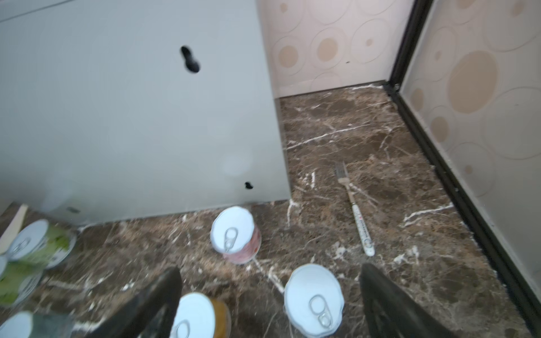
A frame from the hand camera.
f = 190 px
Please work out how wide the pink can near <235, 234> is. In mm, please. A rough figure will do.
About 92 mm.
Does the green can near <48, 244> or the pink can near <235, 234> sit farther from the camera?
The green can.
